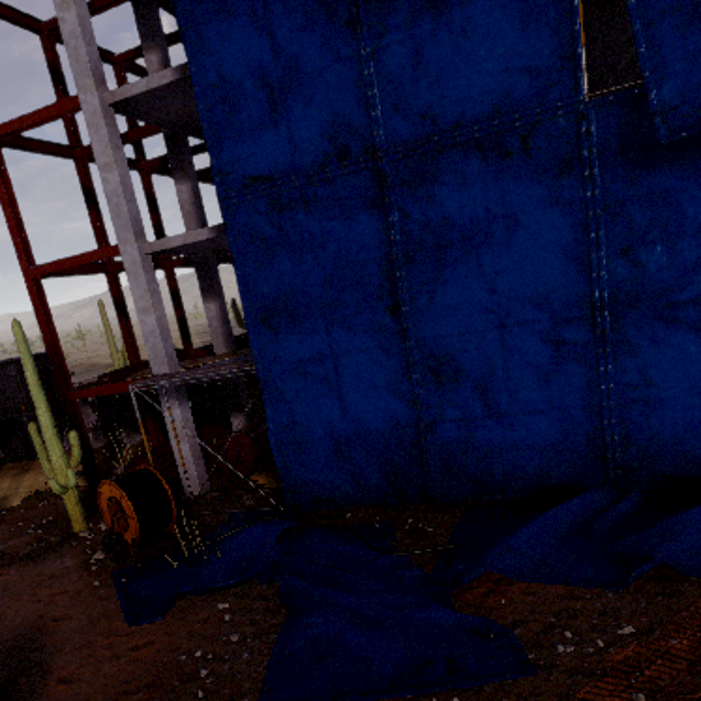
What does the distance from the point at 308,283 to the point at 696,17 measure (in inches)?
335

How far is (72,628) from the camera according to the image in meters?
11.2

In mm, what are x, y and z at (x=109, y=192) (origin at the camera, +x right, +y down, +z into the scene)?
(-6892, -4357, 17568)

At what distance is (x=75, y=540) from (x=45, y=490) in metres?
7.45

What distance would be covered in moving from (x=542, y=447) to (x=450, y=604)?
512cm

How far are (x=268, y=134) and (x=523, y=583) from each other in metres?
10.9

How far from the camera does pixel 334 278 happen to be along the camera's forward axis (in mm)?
14366

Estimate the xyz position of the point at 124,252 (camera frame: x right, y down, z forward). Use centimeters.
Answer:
(-662, -274, 1775)

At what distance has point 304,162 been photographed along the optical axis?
14.1m

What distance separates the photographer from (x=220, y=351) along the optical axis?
71.9 ft

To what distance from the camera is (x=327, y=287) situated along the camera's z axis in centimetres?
1445

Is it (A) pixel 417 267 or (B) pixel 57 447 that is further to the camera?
(B) pixel 57 447

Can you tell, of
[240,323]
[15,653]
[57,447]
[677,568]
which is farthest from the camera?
[240,323]

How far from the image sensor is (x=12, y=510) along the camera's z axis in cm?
2084

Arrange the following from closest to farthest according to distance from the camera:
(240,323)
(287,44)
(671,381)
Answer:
1. (671,381)
2. (287,44)
3. (240,323)

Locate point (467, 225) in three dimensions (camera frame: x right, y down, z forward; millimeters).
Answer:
(2420, -2513, 13419)

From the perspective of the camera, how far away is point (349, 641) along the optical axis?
9.12 m

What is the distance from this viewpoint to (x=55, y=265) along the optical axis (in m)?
18.6

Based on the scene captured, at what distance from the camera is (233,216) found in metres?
14.8

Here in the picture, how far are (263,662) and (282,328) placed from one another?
806 centimetres

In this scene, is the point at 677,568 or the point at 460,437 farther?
the point at 460,437

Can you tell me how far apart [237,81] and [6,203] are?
9.25 meters

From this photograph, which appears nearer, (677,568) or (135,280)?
(677,568)
